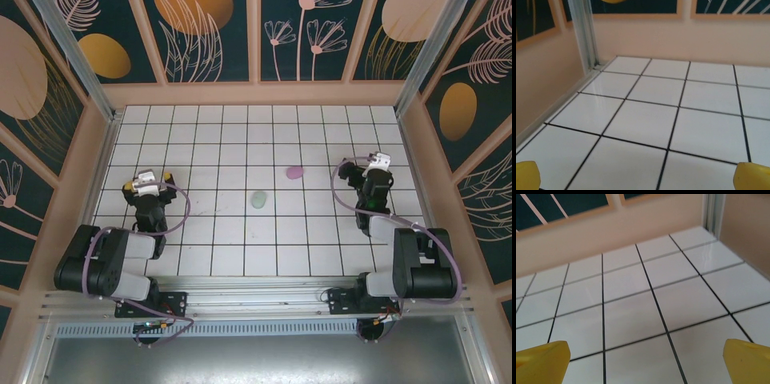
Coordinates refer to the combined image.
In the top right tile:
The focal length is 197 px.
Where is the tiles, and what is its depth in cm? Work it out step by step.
Position in the image: (638, 124)
Opposite edges: (615, 116), (671, 127)
Span in the image = √((671 - 615)² + (127 - 116)²) = 57 px
True span ≈ 9.4 cm
Distance from the camera = focal length × true span / span in the image = 197 × 9.4 / 57 = 32.5 cm
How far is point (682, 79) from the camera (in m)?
0.42
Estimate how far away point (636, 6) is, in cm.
46.8
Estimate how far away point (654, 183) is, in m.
0.22
